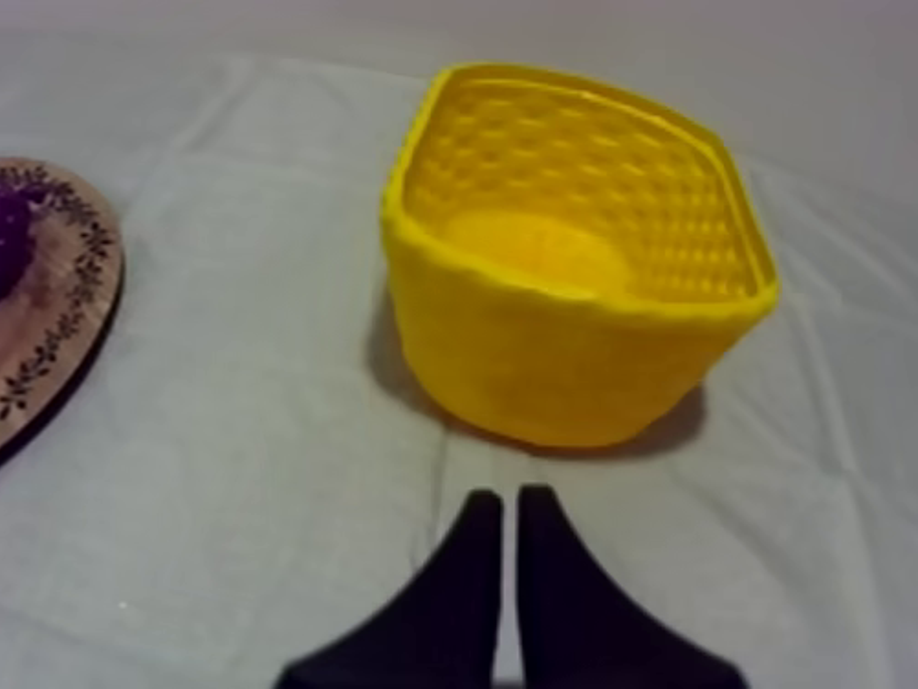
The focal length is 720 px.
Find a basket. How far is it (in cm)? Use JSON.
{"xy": [563, 339], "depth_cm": 28.2}
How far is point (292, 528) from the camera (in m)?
0.282
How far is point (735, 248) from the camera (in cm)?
36.7
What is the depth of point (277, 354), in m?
0.348
